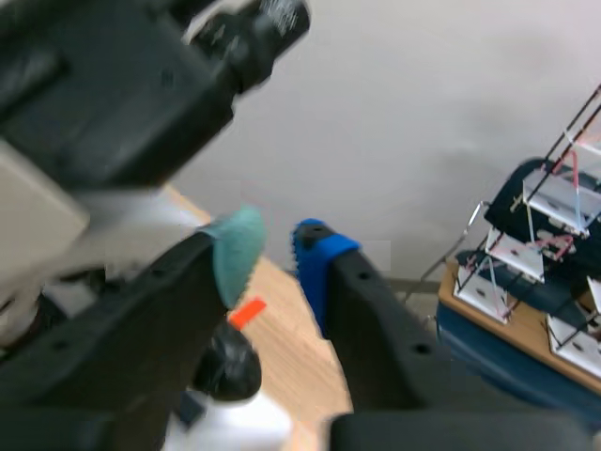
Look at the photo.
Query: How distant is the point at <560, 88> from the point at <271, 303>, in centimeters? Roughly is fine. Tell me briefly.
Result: They're about 119 cm apart.
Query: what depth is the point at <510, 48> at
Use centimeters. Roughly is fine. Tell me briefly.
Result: 105 cm, roughly.
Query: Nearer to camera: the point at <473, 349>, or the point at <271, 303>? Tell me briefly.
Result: It's the point at <271, 303>.
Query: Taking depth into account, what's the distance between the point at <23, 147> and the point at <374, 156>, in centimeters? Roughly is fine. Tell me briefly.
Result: It comes to 116 cm.
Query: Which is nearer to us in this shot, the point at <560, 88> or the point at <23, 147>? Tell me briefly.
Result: Going with the point at <23, 147>.
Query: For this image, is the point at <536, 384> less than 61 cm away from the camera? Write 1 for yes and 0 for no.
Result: 0
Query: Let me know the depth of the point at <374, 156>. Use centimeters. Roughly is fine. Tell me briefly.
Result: The point at <374, 156> sits about 122 cm away.
